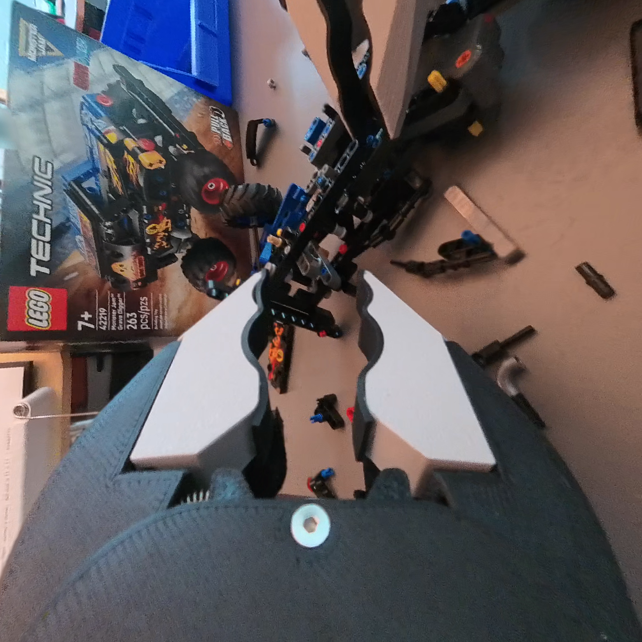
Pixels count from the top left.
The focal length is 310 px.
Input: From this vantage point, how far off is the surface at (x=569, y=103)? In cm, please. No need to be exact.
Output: 14 cm
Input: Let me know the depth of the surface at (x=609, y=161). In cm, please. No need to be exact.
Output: 13 cm
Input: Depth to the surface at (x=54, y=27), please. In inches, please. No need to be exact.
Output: 9 in
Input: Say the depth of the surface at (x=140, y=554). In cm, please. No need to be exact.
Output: 5 cm
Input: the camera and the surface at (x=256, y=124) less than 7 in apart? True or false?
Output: false
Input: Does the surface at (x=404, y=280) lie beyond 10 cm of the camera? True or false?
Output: true
